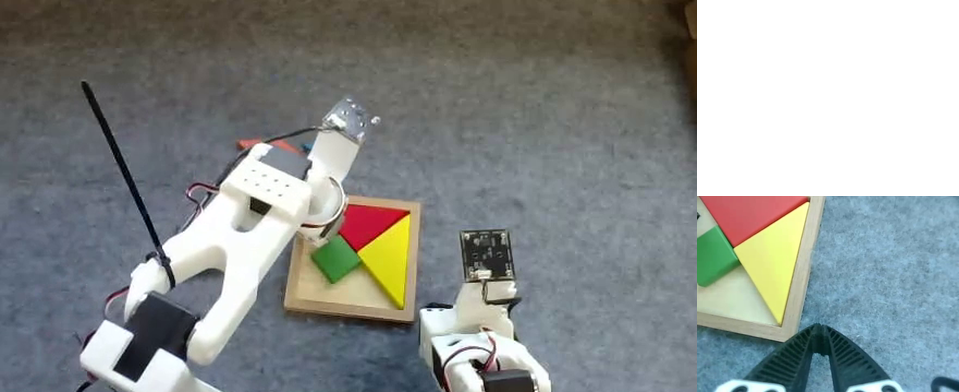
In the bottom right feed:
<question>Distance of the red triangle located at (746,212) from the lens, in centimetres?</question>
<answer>14.1</answer>
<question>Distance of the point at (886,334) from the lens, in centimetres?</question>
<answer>13.4</answer>
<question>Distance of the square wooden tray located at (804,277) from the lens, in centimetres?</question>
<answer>13.3</answer>
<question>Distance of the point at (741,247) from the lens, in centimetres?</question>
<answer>13.7</answer>
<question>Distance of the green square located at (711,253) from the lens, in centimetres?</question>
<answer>13.8</answer>
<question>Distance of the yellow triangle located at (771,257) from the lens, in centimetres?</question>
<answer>13.5</answer>
